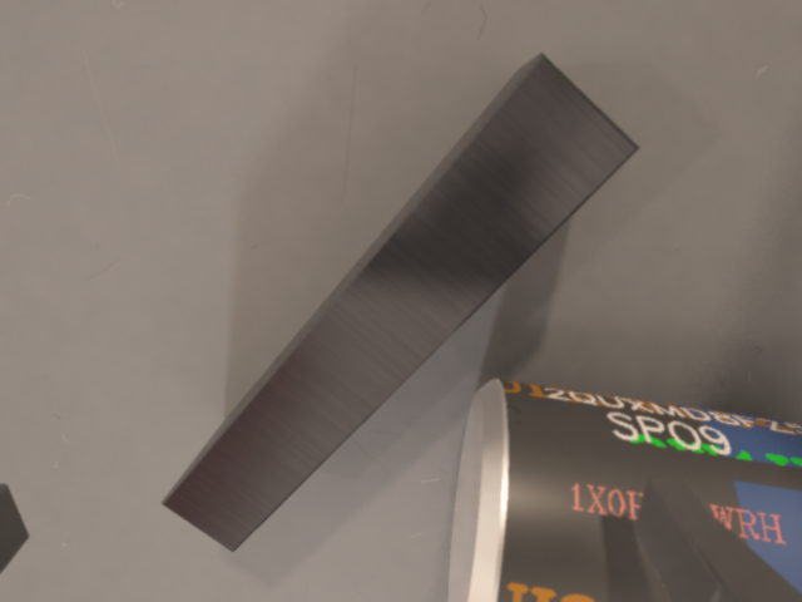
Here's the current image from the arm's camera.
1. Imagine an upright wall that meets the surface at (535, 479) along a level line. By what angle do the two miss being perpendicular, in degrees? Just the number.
57
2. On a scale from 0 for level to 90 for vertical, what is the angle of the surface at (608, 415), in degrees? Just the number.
89
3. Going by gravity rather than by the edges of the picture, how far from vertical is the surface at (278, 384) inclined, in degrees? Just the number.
90
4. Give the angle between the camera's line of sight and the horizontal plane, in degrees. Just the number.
68
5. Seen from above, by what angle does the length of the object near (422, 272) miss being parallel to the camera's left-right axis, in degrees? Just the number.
50
